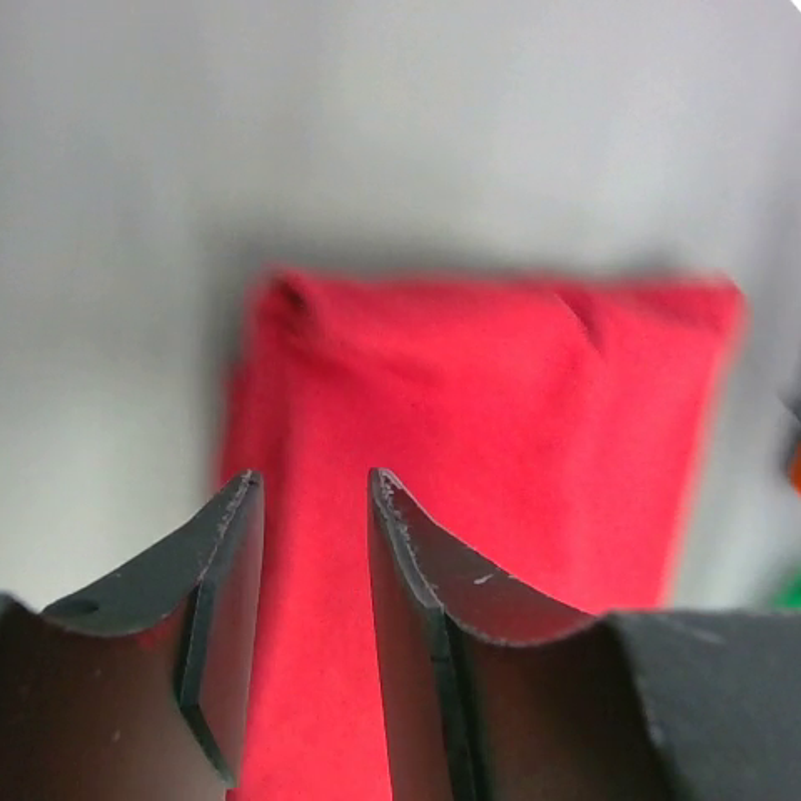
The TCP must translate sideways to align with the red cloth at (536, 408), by 9 cm to the right.
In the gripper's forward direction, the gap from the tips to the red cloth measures 8 cm.
